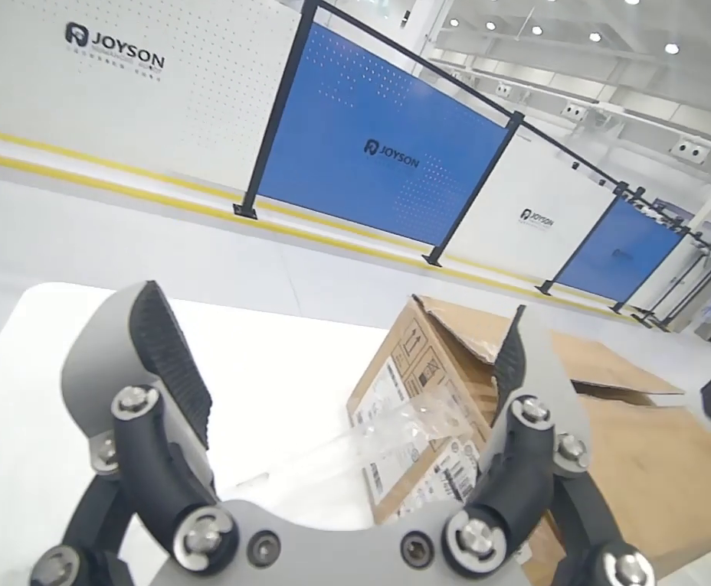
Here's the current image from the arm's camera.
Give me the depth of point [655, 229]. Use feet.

about 11.4 feet

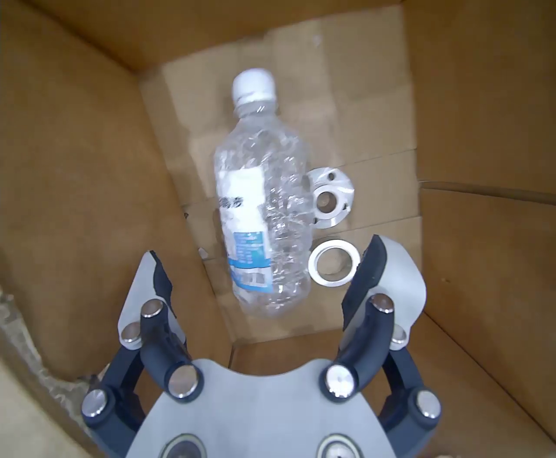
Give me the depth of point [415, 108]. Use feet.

about 0.6 feet

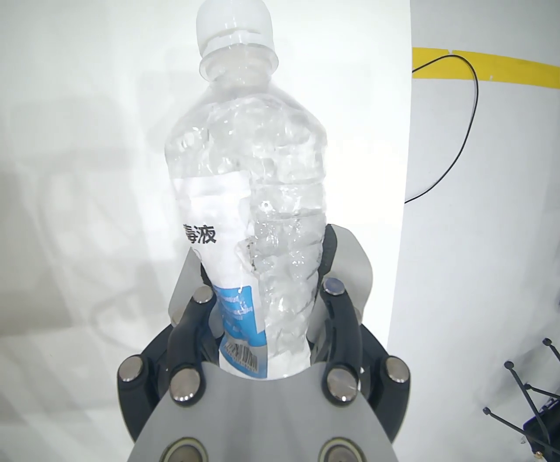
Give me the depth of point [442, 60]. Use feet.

about 2.0 feet

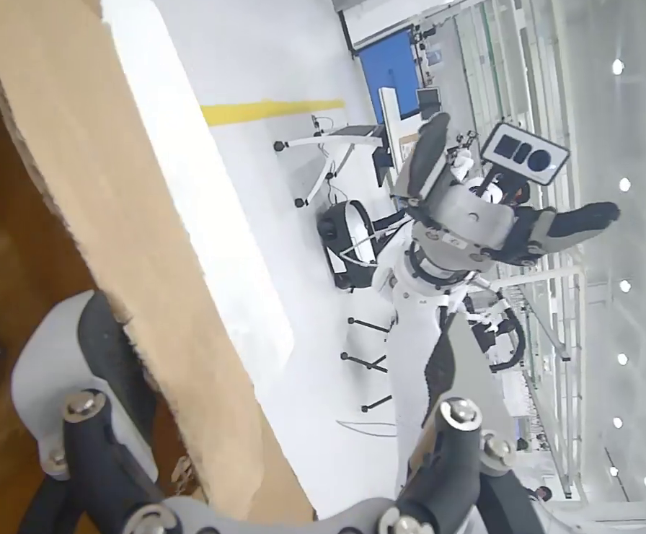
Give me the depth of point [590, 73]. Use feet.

about 21.3 feet

